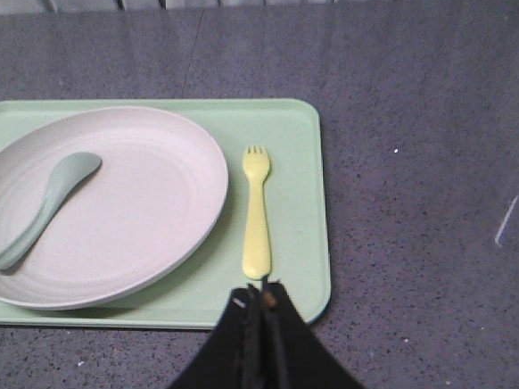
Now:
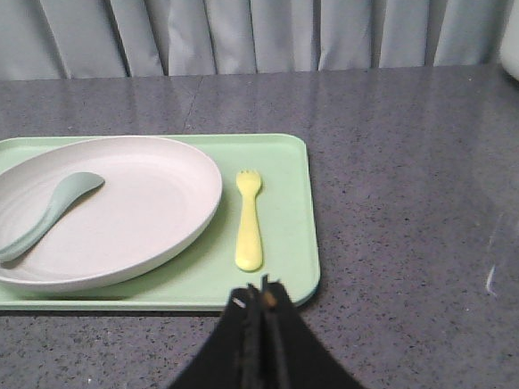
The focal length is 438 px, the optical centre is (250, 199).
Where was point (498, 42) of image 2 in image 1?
out of view
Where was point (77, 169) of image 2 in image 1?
[72, 146]
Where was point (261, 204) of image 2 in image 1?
[270, 193]
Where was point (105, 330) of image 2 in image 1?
[111, 347]
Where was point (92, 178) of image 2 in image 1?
[90, 161]
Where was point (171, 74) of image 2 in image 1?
[169, 6]
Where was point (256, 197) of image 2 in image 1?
[264, 184]
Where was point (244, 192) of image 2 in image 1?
[252, 178]
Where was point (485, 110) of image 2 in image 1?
out of view
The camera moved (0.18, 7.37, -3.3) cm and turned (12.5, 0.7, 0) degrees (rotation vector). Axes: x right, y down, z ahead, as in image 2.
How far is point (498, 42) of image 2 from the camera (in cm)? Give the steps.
Same point in image 1: out of view, so can't triangulate
Estimated depth ≈ 70.6 cm
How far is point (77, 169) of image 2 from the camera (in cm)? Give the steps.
Same point in image 1: (72, 146)
Lens distortion: small
With the camera's turn undone = (72, 146) rotated by (-12.5, -0.7, 0) degrees = (66, 242)
Disparity in y = 242 − 169 = 73 px
Pixels from centre = 242 − 199 = 43 px
Depth = (focal length × move down − pixels from centre × move ahead) ÷ disparity = (438 × 7.37 − 43 × (-3.3)) ÷ 73 = (3228.06 − (-141.9)) ÷ 73 = 3369.96 ÷ 73 = 46.2 cm
